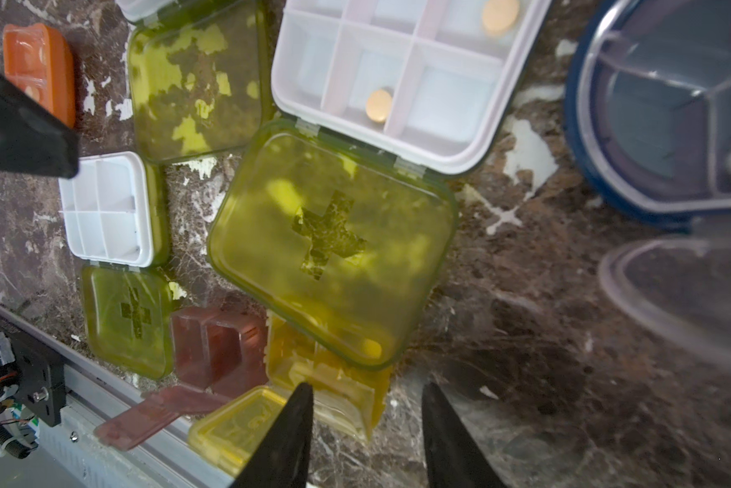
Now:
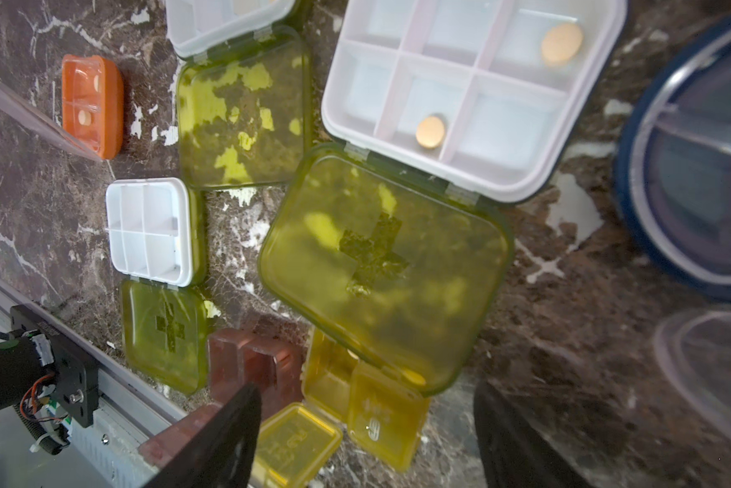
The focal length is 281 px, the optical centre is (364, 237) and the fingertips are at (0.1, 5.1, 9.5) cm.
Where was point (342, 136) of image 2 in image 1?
[293, 111]
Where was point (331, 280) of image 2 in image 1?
[285, 261]
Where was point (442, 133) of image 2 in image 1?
[390, 102]
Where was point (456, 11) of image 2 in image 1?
out of view
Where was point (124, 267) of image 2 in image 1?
[81, 251]
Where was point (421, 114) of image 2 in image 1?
[370, 88]
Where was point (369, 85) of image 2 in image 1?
[318, 59]
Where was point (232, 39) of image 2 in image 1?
out of view
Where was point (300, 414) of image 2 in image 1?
[264, 396]
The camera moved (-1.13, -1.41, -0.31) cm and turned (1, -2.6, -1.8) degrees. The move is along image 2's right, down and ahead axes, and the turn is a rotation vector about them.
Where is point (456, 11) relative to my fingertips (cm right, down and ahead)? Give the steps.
Match in image 1: out of view, so can't triangulate
Depth ≈ 10.4 cm
Right of the camera ≈ 3.4 cm
Down from the camera ≈ -7.8 cm
Offset = (right, down, depth) − fingertips = (3.4, -7.8, 10.4) − (0.1, 5.1, 9.5) = (3.3, -12.9, 0.9) cm
Between the fingers? no
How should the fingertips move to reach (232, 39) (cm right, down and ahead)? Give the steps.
Match in image 1: out of view, so can't triangulate
Depth ≈ 14.8 cm
Right of the camera ≈ -7.0 cm
Down from the camera ≈ -9.8 cm
Offset = (right, down, depth) − fingertips = (-7.0, -9.8, 14.8) − (0.1, 5.1, 9.5) = (-7.1, -14.9, 5.3) cm
Between the fingers? no
